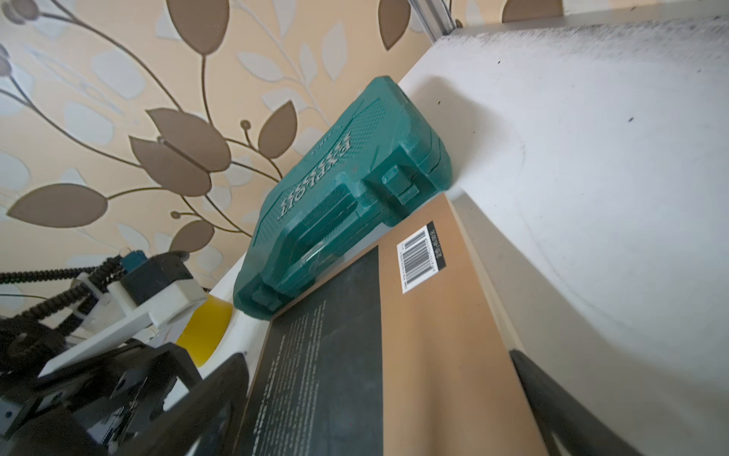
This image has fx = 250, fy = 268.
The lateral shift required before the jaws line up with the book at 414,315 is 0.9 inches to the right.
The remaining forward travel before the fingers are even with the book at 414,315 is 1.5 inches.
